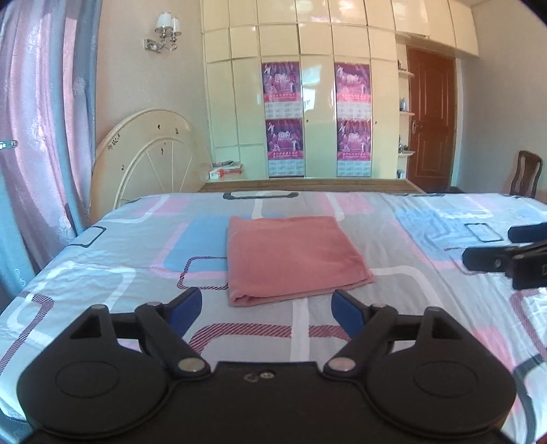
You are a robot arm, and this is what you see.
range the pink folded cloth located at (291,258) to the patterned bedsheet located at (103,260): 41.9 centimeters
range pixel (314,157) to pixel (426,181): 173.8 centimeters
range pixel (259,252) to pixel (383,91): 257.6 centimeters
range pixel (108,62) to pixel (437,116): 351.6 centimeters
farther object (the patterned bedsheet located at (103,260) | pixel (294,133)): Pixel (294,133)
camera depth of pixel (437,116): 253.9 centimeters
